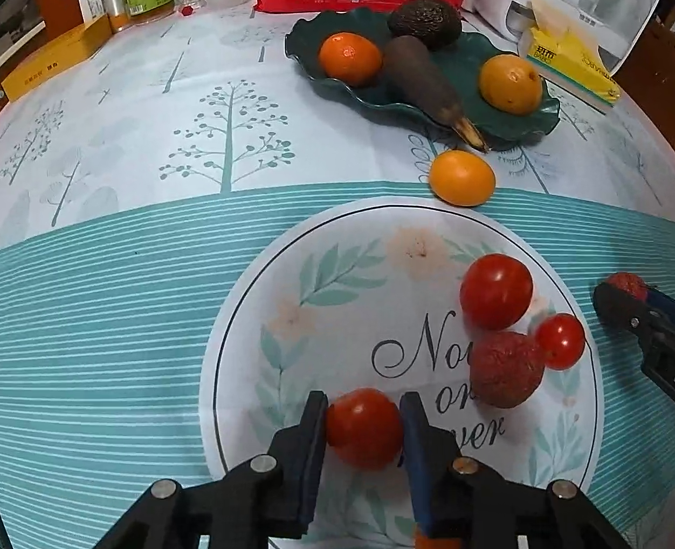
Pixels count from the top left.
1. Find the distance between the small orange at (461, 177) and the camera.
16 cm
2. What's the camera's distance to the green dish at (317, 75)?
20 cm
3. What's the depth of the lychee at (506, 369) in this frame?
11 cm
4. Distance to point (208, 476) exceeds distance to point (530, 515) by how much?
5 cm
5. If you measured straight from the lychee at (506, 369) to point (545, 212) with a ruler, what would you get?
13 cm
6. What's the camera depth reading for point (353, 203)?
17 cm
7. is point (298, 96) closer than 40 cm to the camera
Answer yes or no.
yes
8. Next: point (521, 439) or point (545, 212), which is closer to the camera?
point (521, 439)
